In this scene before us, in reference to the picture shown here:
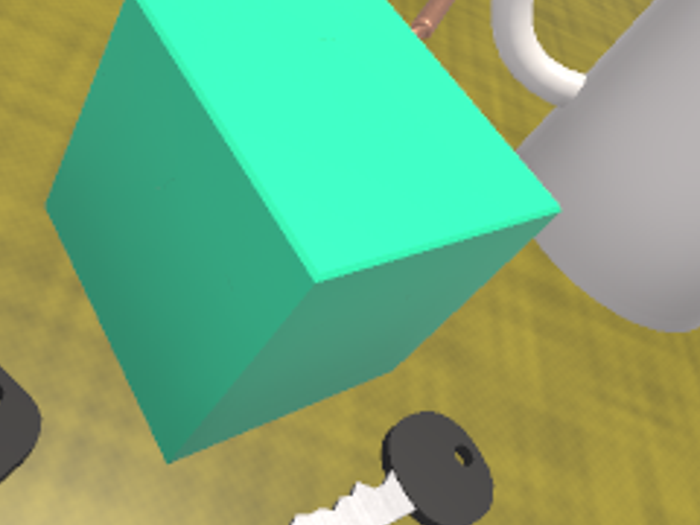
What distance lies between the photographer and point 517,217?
0.122 meters

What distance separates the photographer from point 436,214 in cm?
11.3

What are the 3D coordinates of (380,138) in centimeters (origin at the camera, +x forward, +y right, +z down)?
(11.7, 0.4, -1.8)

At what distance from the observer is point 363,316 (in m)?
0.118

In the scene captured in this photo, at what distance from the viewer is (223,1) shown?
0.389ft

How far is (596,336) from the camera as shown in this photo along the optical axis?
0.670 feet

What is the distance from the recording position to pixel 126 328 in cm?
12.9

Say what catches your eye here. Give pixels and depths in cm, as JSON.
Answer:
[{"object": "cube", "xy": [278, 202], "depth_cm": 9.8}]

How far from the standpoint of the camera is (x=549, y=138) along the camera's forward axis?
21.5 cm

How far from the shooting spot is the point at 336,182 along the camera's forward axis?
4.19 inches
